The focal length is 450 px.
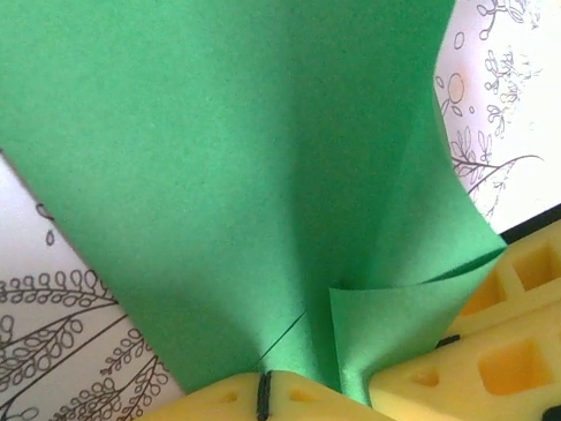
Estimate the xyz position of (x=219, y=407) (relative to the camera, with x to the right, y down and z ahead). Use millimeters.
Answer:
(-10, 33, 73)

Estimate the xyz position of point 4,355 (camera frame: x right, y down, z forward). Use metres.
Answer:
(-0.040, 0.021, 0.061)

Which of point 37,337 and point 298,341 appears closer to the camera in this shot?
point 37,337

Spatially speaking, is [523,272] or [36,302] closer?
[36,302]

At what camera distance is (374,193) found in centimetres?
10.2

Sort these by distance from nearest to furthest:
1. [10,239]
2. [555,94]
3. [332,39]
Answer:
[10,239] → [332,39] → [555,94]

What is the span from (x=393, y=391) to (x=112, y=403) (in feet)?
0.17

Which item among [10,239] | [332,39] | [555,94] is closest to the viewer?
[10,239]

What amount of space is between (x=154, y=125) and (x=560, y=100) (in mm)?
189

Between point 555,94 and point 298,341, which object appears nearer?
point 298,341

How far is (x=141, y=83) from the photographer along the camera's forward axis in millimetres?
70

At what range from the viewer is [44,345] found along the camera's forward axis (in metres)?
0.07

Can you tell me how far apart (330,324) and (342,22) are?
0.06 m

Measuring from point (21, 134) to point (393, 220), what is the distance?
0.08 metres

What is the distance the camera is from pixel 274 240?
8.8 cm

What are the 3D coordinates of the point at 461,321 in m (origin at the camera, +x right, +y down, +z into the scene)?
(0.036, 0.022, 0.091)

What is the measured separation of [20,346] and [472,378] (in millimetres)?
74

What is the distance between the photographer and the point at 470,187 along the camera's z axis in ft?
0.49

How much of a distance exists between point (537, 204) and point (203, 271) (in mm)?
162

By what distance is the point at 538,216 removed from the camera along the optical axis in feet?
0.33

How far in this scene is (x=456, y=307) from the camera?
0.09 m

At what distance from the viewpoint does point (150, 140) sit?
7.2 centimetres

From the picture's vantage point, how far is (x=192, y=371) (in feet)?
0.27
